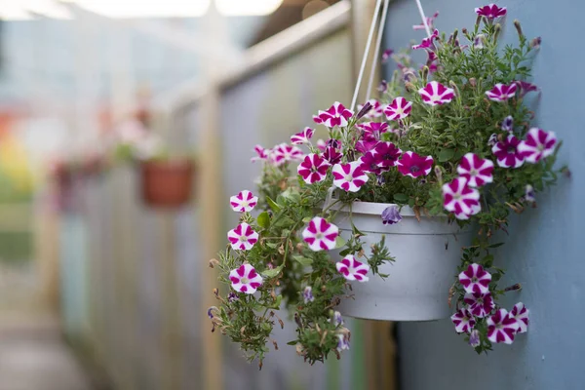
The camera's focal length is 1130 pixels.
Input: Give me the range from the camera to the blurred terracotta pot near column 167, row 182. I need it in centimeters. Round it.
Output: Around 481 centimeters
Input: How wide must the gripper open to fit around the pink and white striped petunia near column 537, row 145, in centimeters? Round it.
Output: Around 6 centimeters
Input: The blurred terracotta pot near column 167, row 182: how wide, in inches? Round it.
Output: Around 9 inches
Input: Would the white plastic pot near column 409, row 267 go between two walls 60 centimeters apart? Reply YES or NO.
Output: YES
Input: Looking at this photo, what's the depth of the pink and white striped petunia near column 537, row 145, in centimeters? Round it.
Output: Around 169 centimeters
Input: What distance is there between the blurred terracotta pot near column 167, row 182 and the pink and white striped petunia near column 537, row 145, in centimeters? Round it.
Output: Around 324 centimeters
